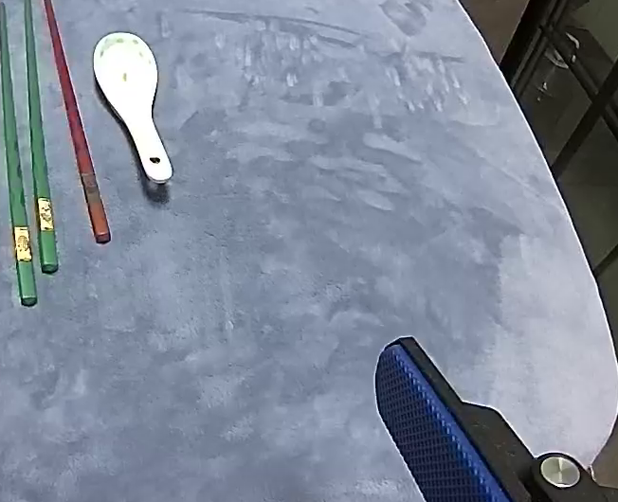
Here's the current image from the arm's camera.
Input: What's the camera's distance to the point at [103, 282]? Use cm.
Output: 25.8 centimeters
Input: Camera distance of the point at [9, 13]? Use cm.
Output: 34.4 centimeters
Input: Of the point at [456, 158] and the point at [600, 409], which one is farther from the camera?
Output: the point at [456, 158]
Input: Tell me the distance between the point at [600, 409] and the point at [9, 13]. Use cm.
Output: 45.3 centimeters
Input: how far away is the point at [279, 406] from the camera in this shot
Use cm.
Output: 24.8 centimeters
